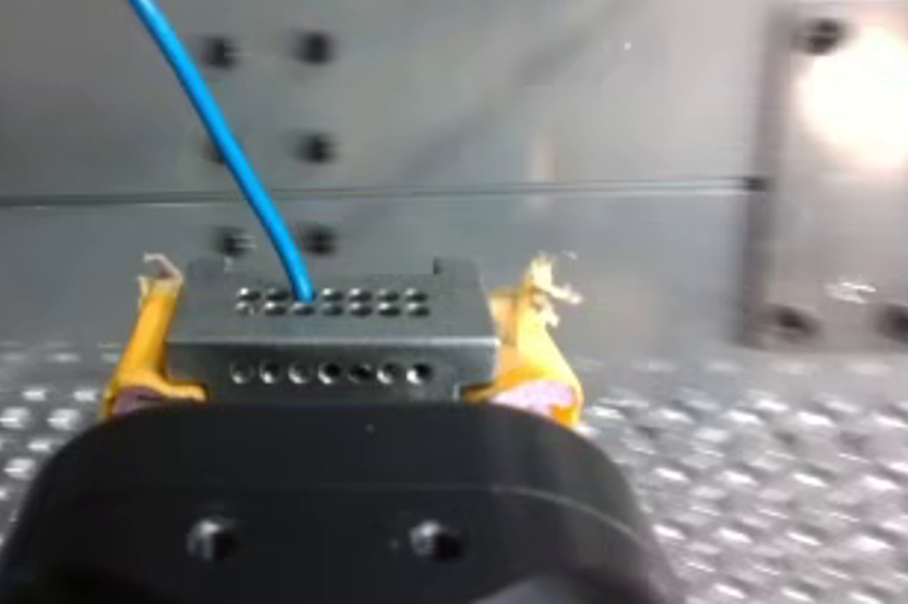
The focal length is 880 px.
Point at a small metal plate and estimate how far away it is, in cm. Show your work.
Position in the image: (862, 145)
Endpoints: (838, 350), (877, 1)
Span in pixels = sqrt((877 - 838)^2 + (350 - 1)^2) = 351 px
Physical span ≈ 9.7 cm
Depth = focal length * physical span / span in pixels = 880 * 9.7 / 351 = 24.3 cm
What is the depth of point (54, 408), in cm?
32.2
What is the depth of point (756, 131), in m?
0.251
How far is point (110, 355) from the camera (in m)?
0.312
